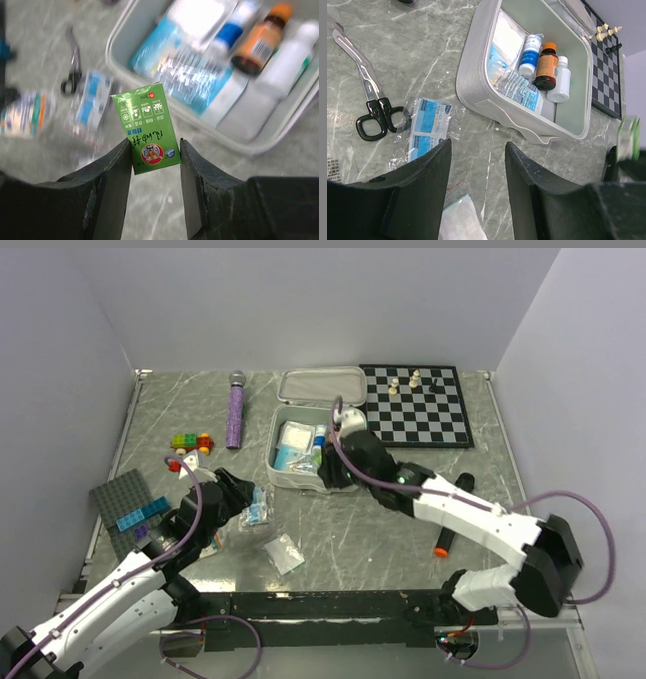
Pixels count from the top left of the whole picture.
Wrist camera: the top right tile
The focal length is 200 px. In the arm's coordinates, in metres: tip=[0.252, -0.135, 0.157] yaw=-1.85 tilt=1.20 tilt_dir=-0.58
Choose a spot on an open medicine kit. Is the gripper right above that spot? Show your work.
Open medicine kit: at (476, 85)
Where the gripper would land: (416, 151)
Offset right in the image ≈ 0.051 m
Offset up in the image ≈ 0.087 m
Image right, in the arm's axes = (cos(yaw), sin(yaw)) = (cos(-1.85), sin(-1.85)) = (-0.276, -0.961)
Image up, in the arm's axes = (-sin(yaw), cos(yaw)) = (0.961, -0.276)
Move = offset right * image right + offset up * image up = 0.051 * (-0.276, -0.961) + 0.087 * (0.961, -0.276) = (0.070, -0.073) m
Goal = tip + move = (0.252, -0.135) + (0.070, -0.073) = (0.322, -0.208) m
Distance to move = sqrt(0.070^2 + (-0.073)^2) = 0.101 m
Lined up (within 0.02 m)? 0.101 >= 0.02, so no
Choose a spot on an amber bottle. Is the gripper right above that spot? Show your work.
Amber bottle: at (546, 65)
Where the gripper would land: (416, 151)
Offset right in the image ≈ 0.222 m
Offset up in the image ≈ 0.177 m
Image right, in the arm's axes = (cos(yaw), sin(yaw)) = (cos(-1.85), sin(-1.85)) = (-0.276, -0.961)
Image up, in the arm's axes = (-sin(yaw), cos(yaw)) = (0.961, -0.276)
Move = offset right * image right + offset up * image up = 0.222 * (-0.276, -0.961) + 0.177 * (0.961, -0.276) = (0.109, -0.262) m
Goal = tip + move = (0.252, -0.135) + (0.109, -0.262) = (0.361, -0.397) m
Distance to move = sqrt(0.109^2 + (-0.262)^2) = 0.284 m
Lined up (within 0.02 m)? 0.284 >= 0.02, so no
